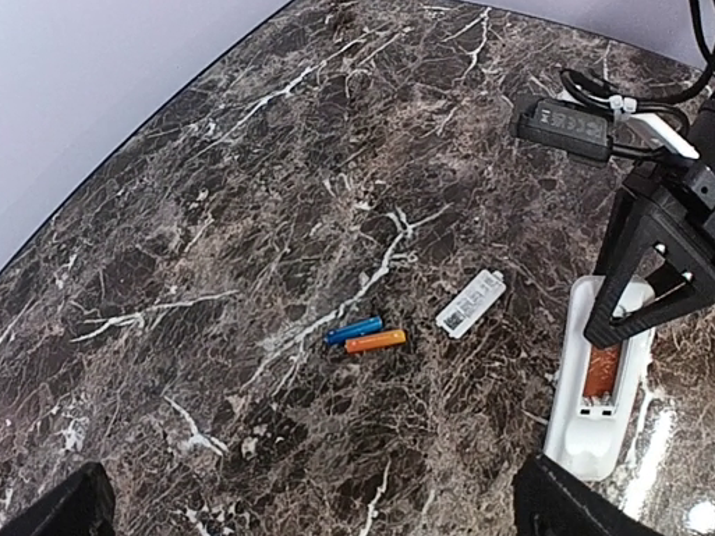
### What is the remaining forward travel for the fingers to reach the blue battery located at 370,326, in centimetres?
22.4

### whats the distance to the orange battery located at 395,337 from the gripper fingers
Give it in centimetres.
24.8

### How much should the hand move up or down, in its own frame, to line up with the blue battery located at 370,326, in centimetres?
down by 11.0

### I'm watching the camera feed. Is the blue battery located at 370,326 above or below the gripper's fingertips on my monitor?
above

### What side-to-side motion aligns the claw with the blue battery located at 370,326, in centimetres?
right by 4.3

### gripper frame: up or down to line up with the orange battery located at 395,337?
down

